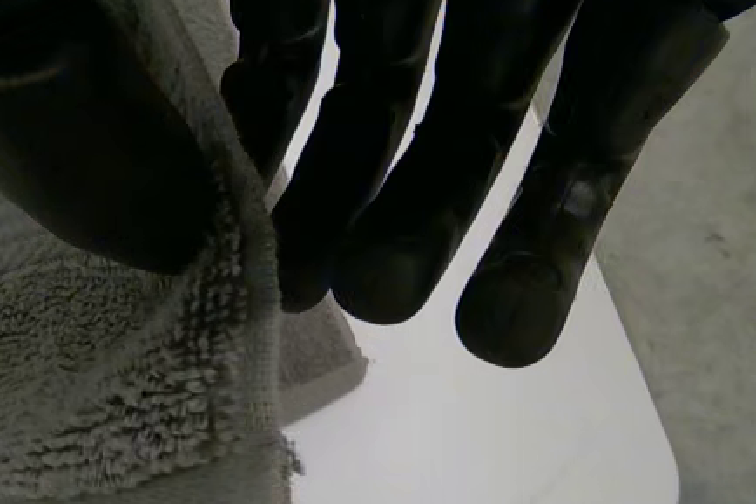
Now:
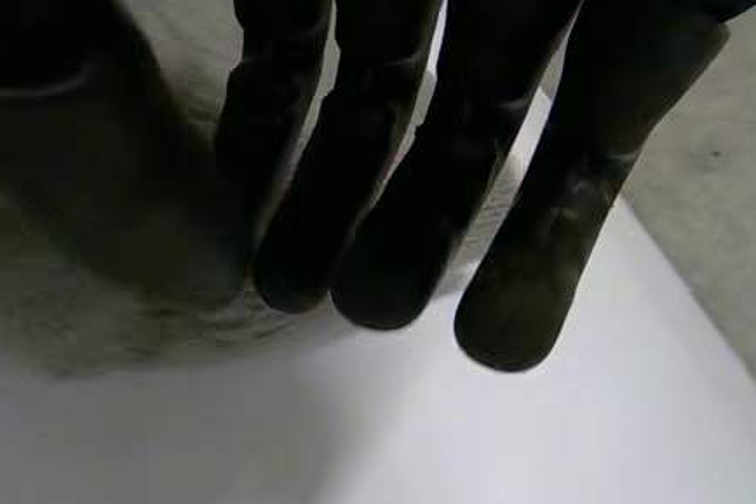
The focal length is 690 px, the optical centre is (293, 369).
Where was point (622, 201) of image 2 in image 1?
hidden
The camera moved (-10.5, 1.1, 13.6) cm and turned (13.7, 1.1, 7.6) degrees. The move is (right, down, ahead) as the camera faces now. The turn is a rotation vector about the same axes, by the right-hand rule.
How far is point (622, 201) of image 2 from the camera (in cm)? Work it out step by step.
In image 1: hidden, so can't triangulate
Depth ≈ 61.8 cm
